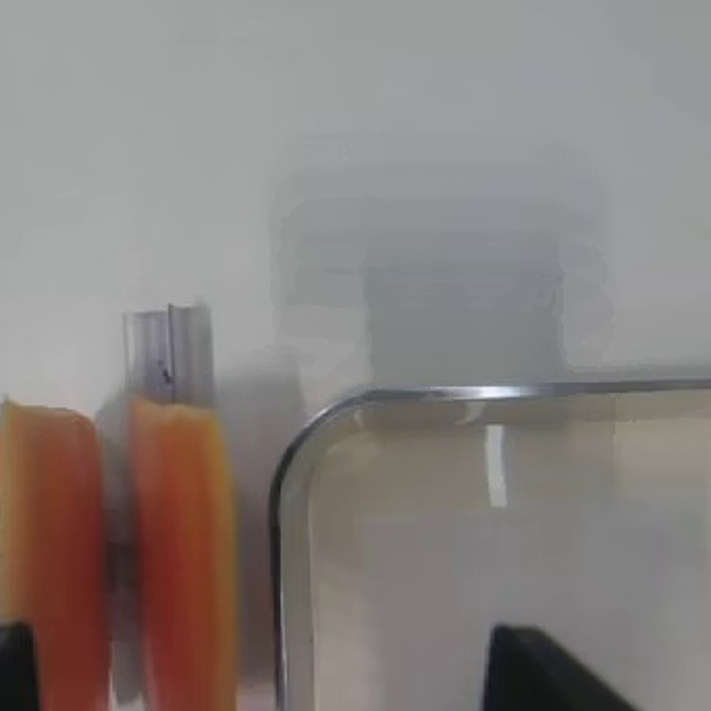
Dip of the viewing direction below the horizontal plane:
85 degrees
